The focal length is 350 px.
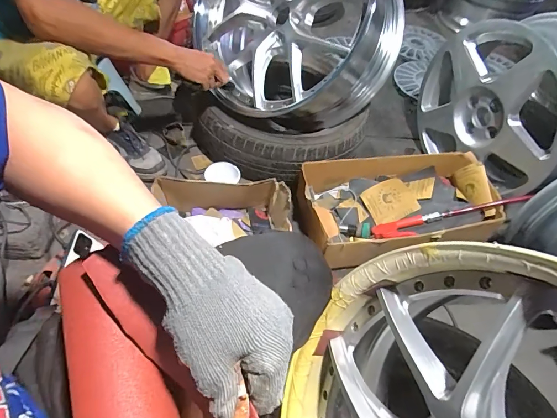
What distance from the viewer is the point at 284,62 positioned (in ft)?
3.719

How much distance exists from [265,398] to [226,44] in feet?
3.053

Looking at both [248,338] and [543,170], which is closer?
[248,338]

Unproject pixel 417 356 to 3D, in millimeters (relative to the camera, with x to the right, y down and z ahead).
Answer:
(152, 162, 380)

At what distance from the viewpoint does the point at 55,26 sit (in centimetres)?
61.4

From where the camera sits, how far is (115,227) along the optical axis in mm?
261

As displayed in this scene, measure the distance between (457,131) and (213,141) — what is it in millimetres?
690

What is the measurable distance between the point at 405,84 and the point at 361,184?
0.613 m

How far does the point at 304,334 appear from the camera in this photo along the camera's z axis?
38.8 cm

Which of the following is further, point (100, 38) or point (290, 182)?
point (290, 182)

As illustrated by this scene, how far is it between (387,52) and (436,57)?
0.187 meters

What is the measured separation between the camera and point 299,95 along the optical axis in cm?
82.5

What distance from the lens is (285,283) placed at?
357mm

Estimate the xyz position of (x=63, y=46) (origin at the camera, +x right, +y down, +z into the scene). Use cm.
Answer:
(-39.3, -29.7, 63.5)

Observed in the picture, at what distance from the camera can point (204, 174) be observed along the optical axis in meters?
0.949

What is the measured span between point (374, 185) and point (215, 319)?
787 mm

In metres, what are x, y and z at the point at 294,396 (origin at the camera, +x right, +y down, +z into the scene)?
(0.023, 0.272, 0.505)

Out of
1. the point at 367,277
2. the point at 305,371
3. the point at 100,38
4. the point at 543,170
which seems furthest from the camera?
the point at 543,170

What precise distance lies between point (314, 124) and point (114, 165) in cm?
79.2

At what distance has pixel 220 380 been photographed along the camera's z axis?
23.5 cm

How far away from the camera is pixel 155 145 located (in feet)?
3.449

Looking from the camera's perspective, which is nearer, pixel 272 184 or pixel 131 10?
pixel 272 184

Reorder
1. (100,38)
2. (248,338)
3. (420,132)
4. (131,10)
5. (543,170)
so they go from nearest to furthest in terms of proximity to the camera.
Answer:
(248,338)
(100,38)
(543,170)
(131,10)
(420,132)
